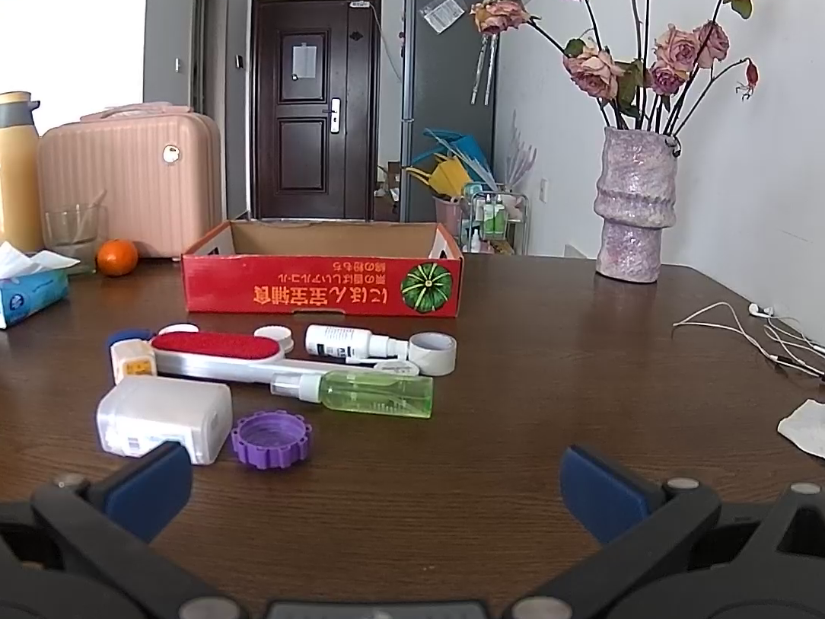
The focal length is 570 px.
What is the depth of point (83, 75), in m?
2.783
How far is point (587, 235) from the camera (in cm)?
170.1
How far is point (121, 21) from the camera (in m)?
2.683
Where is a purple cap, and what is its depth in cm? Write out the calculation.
Pixel: (272, 439)
Opposite edges: (230, 442), (311, 438)
Size in the image = √((311 - 230)² + (442 - 438)²) = 81 px
Physical size ≈ 5.7 cm
Distance = focal length · physical size / size in the image = 570 · 5.7 / 81 = 40.1 cm
